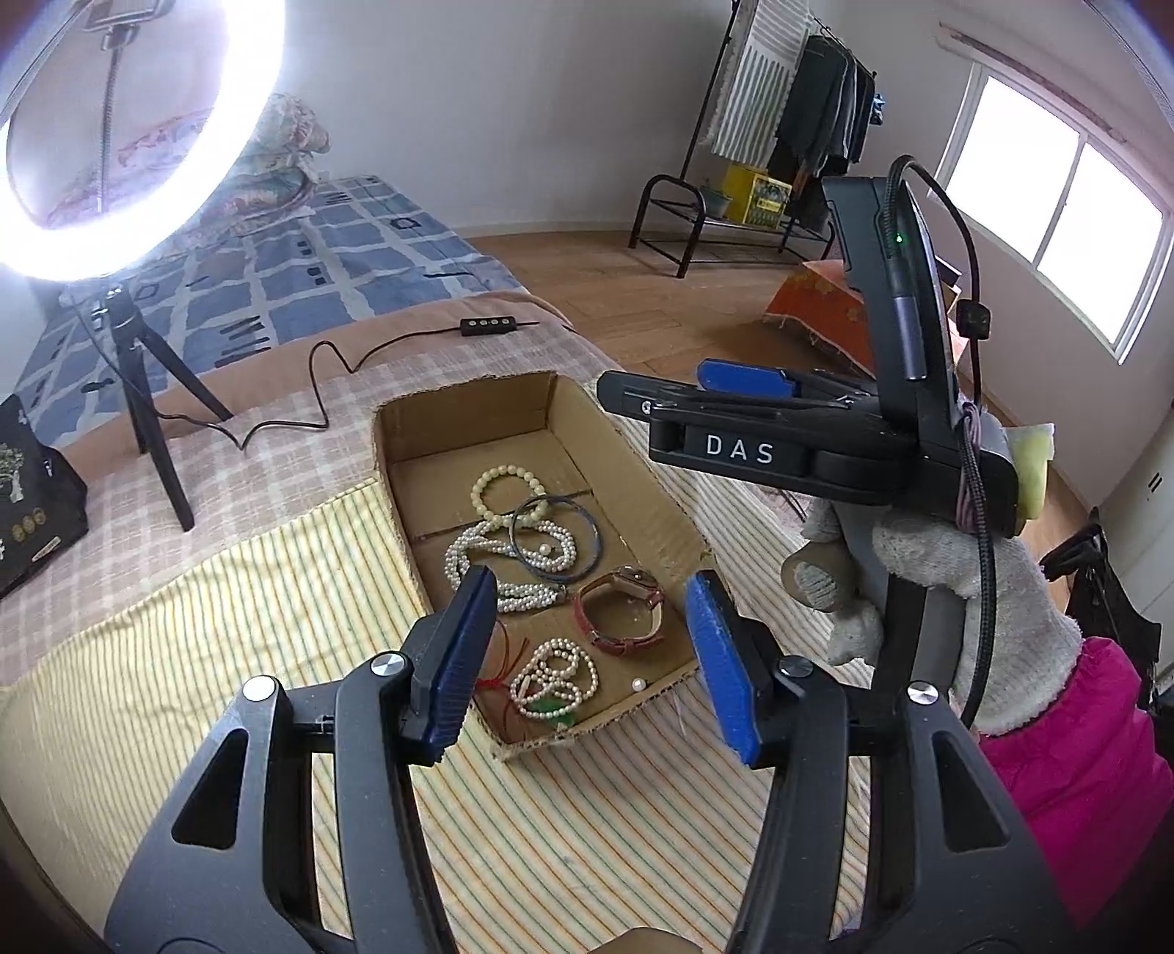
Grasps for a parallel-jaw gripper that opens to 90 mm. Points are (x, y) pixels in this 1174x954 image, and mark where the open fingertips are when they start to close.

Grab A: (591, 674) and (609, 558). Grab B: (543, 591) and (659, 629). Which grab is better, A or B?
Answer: A

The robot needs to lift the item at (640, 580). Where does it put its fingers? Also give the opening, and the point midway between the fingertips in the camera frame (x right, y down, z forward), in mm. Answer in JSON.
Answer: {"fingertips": [[573, 638], [668, 608]], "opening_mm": 73, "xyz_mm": [23, 106, 288]}

